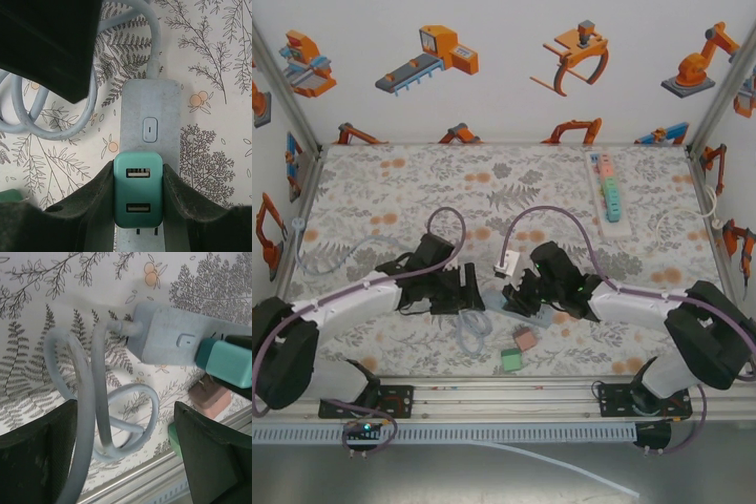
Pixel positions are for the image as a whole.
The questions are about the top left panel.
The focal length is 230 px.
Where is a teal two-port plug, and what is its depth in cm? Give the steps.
Position in the image: (138, 188)
Opposite edges: (138, 151), (138, 228)
Span in pixels = 228 − 151 = 77 px
Actual span ≈ 4.0 cm
Depth = focal length × actual span ÷ span in pixels = 230 × 4.0 ÷ 77 = 11.9 cm
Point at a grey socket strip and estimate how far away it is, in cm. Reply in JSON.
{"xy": [150, 105], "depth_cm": 16.7}
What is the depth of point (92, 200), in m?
0.086
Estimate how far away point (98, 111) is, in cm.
19.7
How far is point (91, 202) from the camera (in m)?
0.083
